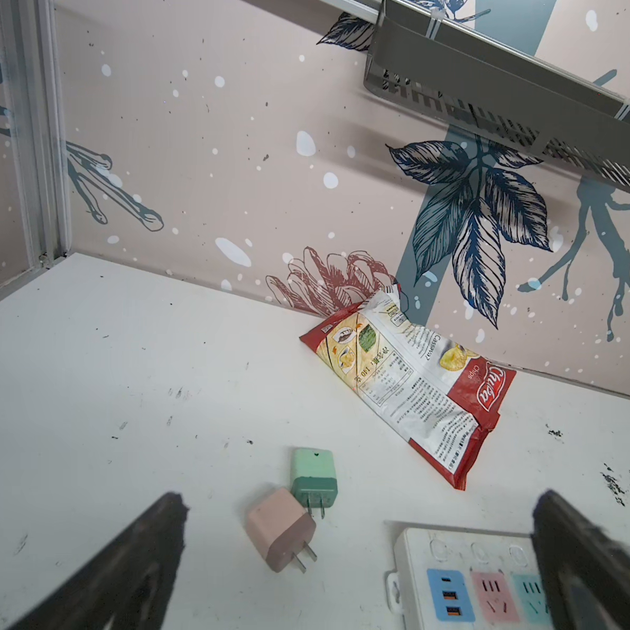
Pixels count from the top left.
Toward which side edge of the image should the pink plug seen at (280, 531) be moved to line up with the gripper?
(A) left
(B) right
(B) right
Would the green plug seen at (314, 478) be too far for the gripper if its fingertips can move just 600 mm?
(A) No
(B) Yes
(A) No
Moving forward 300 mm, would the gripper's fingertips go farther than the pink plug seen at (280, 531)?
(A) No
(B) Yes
(B) Yes
